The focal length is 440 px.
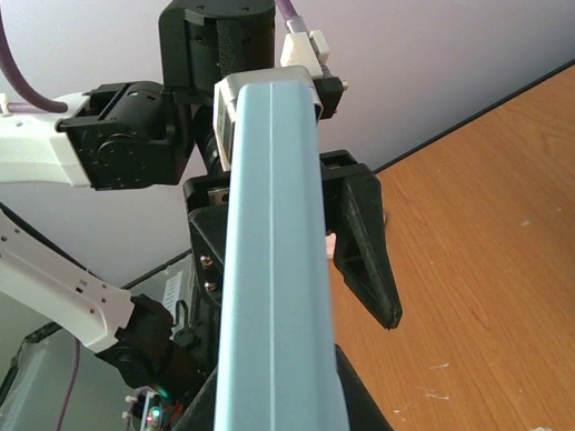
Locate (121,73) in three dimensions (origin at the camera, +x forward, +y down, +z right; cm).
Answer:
(63.5, -21.1, -24.6)

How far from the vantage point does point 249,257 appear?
2.79 inches

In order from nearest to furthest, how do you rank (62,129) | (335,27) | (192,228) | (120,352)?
1. (192,228)
2. (62,129)
3. (120,352)
4. (335,27)

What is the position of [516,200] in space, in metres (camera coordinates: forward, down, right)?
(0.509, -0.017, 0.265)

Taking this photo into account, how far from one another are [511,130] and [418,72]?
174 mm

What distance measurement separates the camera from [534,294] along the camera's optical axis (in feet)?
1.380

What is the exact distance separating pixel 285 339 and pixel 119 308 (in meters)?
0.482

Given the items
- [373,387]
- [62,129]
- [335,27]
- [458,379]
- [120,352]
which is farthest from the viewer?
[335,27]

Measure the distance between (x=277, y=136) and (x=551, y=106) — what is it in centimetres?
61.7

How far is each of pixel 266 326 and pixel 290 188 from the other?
0.028 metres

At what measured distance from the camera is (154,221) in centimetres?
80.9

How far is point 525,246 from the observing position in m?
0.463

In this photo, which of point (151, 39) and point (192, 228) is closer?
point (192, 228)

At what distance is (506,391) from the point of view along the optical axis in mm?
377

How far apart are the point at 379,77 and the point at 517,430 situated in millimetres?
514

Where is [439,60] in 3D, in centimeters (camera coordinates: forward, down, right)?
(67.9, -24.1, 23.6)

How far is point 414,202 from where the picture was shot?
601 millimetres

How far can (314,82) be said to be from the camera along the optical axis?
0.652 ft

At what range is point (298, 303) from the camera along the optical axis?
0.213 ft

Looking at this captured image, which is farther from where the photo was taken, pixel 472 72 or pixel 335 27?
pixel 472 72

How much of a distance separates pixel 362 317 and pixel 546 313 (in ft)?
0.623

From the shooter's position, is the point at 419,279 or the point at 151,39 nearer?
the point at 419,279

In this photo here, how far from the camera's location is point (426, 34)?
65.4cm
